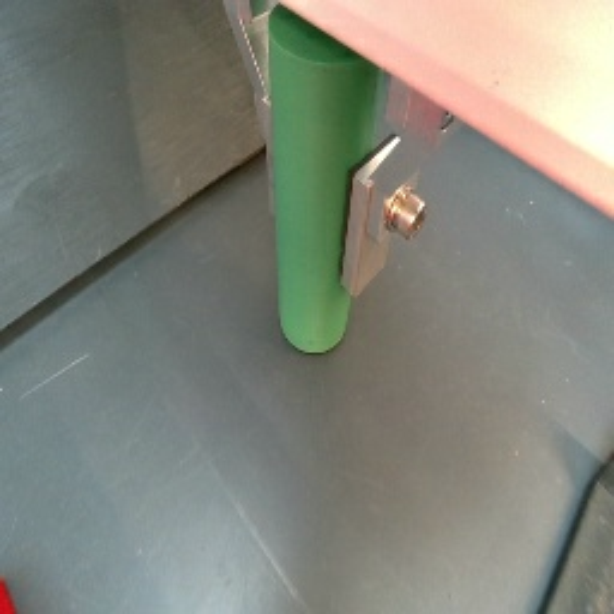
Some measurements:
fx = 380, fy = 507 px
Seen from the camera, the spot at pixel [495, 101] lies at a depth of 6.3 centimetres.
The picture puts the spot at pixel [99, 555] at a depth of 13.2 centimetres.
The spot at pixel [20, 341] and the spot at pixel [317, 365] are 13.8 centimetres apart.
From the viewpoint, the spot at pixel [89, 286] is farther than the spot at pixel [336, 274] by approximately 4.7 centimetres.
